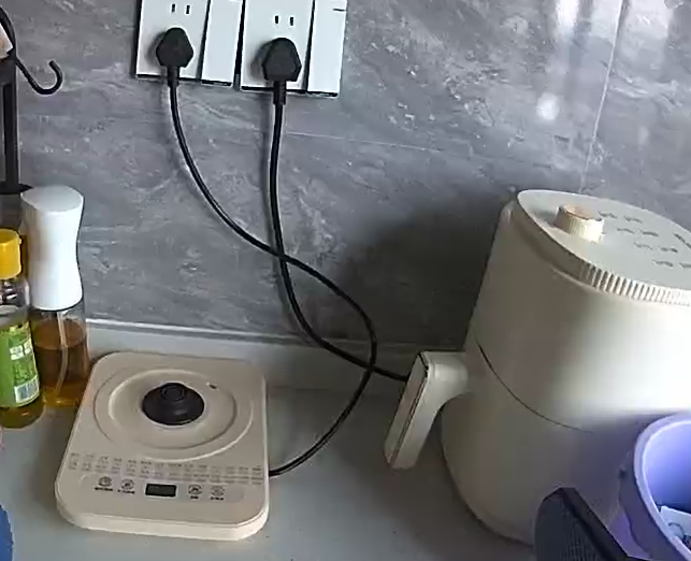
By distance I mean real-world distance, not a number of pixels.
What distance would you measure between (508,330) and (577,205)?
0.114 metres

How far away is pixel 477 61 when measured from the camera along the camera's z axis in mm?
567

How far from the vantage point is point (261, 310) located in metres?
0.654

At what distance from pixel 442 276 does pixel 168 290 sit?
0.893 feet

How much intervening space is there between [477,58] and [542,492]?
0.373 metres

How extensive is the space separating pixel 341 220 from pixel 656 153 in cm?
33.6

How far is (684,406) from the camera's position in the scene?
0.465m

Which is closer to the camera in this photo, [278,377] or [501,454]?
[501,454]

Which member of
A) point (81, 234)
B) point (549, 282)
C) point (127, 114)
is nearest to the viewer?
point (549, 282)

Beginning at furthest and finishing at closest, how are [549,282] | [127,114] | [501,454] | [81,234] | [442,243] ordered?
[442,243] → [81,234] → [127,114] → [501,454] → [549,282]

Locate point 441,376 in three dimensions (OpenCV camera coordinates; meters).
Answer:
(0.077, 0.076, 0.520)

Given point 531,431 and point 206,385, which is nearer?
point 531,431

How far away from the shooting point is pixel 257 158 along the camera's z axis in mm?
584

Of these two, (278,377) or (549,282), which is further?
(278,377)

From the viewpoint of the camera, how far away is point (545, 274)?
457 mm

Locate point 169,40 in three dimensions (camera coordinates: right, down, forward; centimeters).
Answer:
(-14.1, -20.1, 50.9)

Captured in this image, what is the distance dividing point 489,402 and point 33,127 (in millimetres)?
461

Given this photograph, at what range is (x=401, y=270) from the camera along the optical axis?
0.653 metres

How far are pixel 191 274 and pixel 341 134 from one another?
19.6 cm

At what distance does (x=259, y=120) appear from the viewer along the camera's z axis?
56.9cm

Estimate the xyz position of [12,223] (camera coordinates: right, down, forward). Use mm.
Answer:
(-296, -55, 537)

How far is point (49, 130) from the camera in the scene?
545 mm

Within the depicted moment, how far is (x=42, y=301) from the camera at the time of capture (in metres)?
0.537
